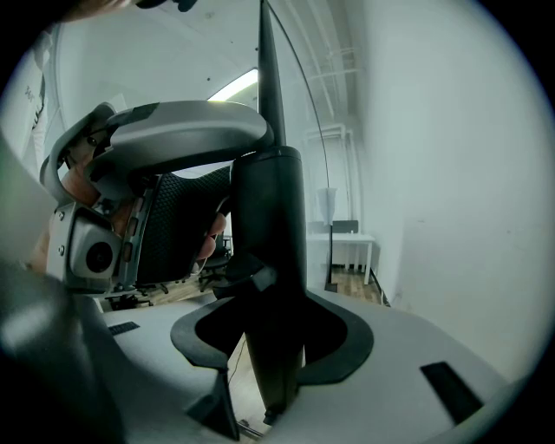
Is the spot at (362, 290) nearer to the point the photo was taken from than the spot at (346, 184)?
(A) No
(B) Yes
B
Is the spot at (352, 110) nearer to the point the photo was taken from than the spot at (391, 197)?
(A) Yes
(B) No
B
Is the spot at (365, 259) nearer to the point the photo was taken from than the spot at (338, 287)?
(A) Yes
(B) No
B
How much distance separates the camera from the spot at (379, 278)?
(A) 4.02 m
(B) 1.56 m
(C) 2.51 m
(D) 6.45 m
B
